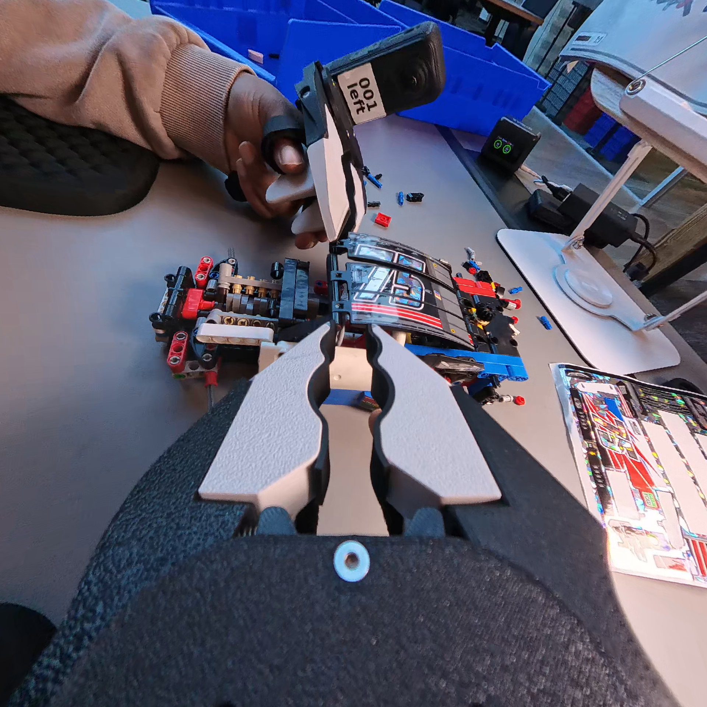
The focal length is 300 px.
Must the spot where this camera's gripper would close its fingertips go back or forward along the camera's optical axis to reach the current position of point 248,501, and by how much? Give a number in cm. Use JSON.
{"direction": "back", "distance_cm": 9.0}

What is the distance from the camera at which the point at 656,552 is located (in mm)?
197

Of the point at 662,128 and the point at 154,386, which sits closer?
the point at 154,386

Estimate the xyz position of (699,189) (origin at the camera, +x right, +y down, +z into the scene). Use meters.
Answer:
(4.305, -2.044, 3.687)

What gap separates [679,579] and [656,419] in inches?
4.87

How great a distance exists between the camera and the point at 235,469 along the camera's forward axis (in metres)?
0.068

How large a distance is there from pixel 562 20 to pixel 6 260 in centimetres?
614.6

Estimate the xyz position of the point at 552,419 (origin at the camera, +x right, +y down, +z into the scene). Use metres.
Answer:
(0.167, 0.056, 0.249)

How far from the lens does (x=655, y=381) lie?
1.037 ft

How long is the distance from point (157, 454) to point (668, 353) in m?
0.514

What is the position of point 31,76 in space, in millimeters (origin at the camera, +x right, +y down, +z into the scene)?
(-242, -208, 223)

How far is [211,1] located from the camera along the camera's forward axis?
0.408 metres

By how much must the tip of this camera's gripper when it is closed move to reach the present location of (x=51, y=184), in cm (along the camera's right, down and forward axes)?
(-21.8, -10.8, 6.2)

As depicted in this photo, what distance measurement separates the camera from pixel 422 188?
16.13 inches

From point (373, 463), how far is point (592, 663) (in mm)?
50

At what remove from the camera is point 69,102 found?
239 millimetres

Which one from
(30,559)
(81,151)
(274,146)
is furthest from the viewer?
(81,151)

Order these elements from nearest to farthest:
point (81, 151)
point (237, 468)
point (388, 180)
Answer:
point (237, 468) < point (81, 151) < point (388, 180)

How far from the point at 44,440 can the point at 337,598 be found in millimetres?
185

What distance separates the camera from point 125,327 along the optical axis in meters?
0.192

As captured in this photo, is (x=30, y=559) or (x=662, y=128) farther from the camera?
(x=662, y=128)

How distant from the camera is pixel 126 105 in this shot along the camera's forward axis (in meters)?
0.244

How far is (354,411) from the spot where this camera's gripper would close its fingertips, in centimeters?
7.6

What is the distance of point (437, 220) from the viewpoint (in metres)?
0.375

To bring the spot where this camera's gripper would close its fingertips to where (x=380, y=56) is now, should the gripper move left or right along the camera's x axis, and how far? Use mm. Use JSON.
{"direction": "right", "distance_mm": 20}

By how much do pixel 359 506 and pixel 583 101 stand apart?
560.7 cm

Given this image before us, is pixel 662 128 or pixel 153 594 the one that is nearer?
pixel 153 594
